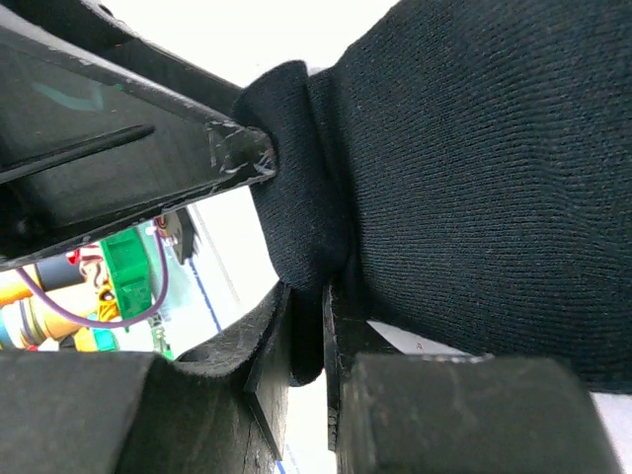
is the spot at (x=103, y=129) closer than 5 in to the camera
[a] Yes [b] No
[a] Yes
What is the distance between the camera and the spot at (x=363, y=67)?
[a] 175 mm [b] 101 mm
[b] 101 mm
